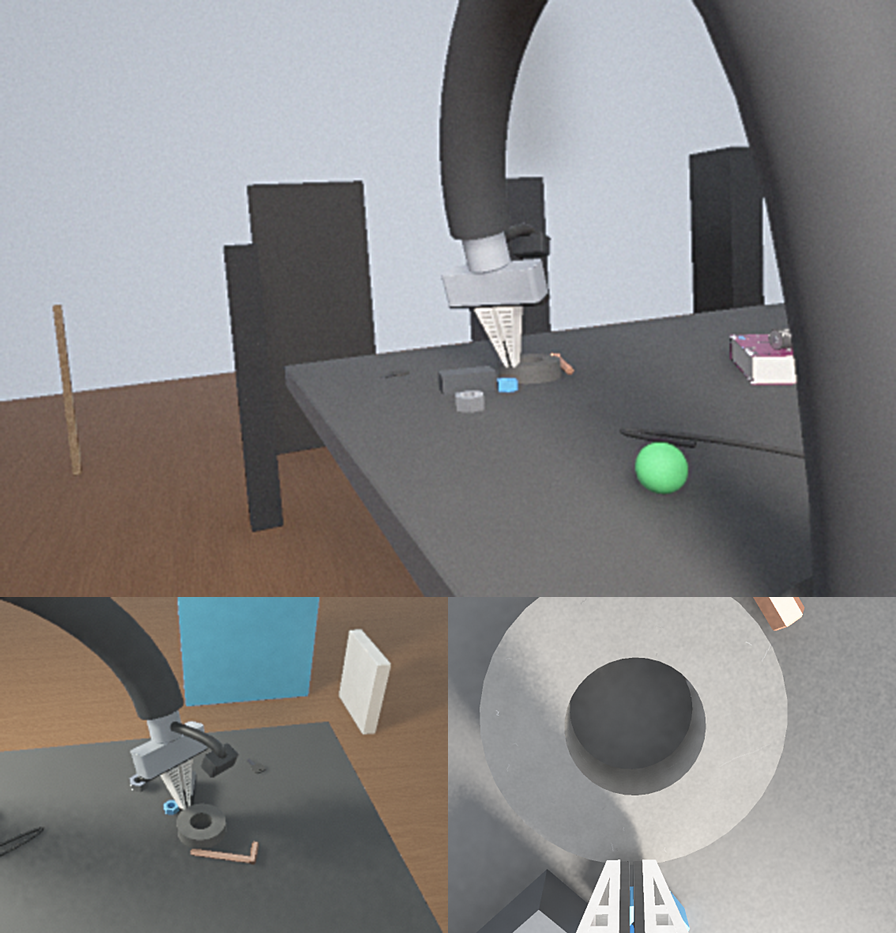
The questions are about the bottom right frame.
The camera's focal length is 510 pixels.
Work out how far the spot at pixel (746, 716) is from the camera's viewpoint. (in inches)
4.6 in
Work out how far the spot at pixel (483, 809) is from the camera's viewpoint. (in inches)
5.4 in
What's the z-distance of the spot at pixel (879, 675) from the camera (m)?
0.138 m
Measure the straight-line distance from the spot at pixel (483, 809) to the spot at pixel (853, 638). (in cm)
10.7 cm
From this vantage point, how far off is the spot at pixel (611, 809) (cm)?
12.1 cm
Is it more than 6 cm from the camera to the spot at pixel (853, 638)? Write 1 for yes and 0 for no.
1
